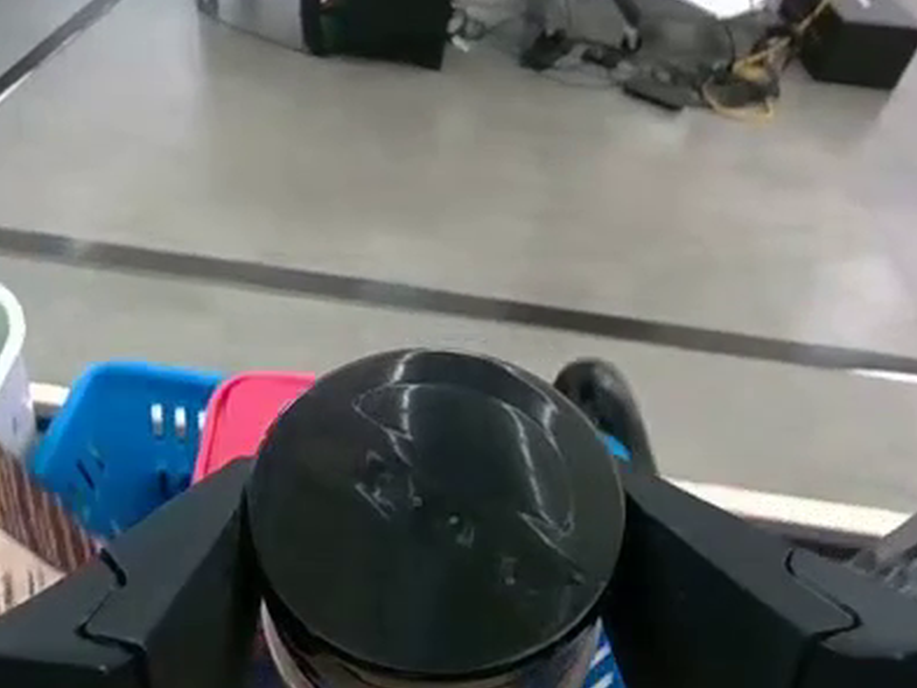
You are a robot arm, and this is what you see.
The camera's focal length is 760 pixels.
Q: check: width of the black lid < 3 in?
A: Yes
